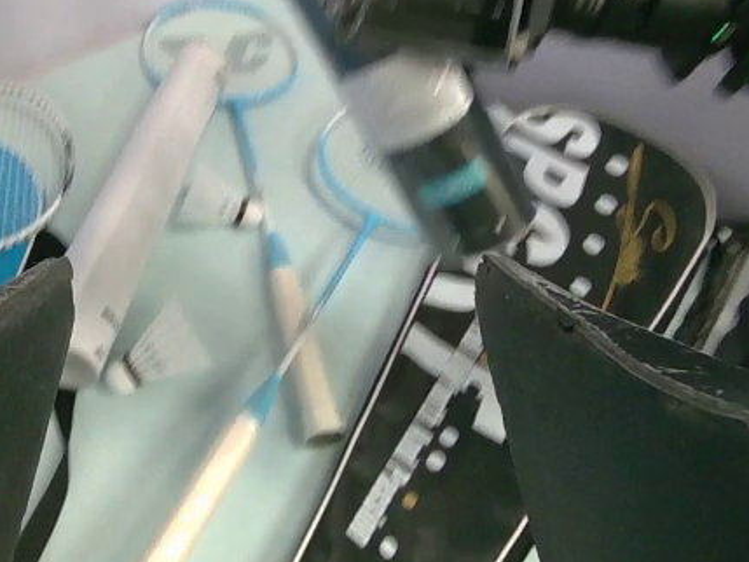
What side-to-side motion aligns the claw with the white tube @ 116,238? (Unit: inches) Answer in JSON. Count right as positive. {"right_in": -5.3}
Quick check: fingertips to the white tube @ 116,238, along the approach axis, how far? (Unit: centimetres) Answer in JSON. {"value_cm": 24.7}
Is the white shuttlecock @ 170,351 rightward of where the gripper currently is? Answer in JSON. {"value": false}
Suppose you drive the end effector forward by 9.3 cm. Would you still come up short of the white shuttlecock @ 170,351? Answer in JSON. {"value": true}
